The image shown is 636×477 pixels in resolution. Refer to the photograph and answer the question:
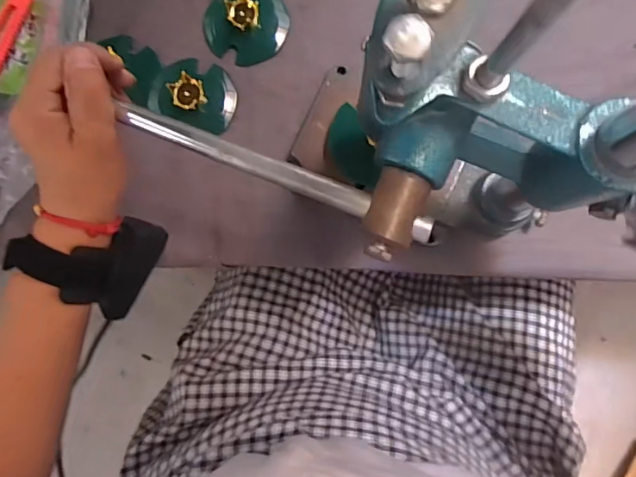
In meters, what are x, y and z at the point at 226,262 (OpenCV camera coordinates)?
(-0.078, 0.018, 0.445)

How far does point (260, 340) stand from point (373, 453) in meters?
0.236

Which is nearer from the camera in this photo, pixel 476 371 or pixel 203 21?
pixel 203 21

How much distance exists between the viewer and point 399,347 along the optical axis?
585mm

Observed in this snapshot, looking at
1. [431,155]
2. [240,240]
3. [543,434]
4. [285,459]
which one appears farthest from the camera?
[543,434]

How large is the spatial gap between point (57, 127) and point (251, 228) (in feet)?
0.646

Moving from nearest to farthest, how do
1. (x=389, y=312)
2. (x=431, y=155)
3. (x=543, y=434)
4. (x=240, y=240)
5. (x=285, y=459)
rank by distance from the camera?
(x=431, y=155) → (x=285, y=459) → (x=240, y=240) → (x=543, y=434) → (x=389, y=312)

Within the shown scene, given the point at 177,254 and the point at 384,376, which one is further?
the point at 384,376

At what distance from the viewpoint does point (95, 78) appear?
0.282 m

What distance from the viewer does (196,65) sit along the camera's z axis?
0.451m

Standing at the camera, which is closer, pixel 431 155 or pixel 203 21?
pixel 431 155

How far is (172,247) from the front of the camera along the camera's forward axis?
1.460 ft

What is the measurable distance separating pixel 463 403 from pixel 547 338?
0.122m

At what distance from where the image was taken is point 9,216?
438 millimetres

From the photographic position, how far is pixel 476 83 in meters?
0.220

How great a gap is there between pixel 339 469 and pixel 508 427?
308 mm

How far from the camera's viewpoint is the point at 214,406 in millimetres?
519

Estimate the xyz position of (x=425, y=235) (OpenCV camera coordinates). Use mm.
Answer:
(54, -3, 263)

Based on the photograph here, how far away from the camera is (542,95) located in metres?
0.232

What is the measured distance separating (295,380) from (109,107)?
0.334 metres

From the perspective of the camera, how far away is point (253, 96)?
0.442 m

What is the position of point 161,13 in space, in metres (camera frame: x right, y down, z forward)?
(-0.139, -0.201, 0.441)

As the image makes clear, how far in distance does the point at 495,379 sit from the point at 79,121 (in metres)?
0.450
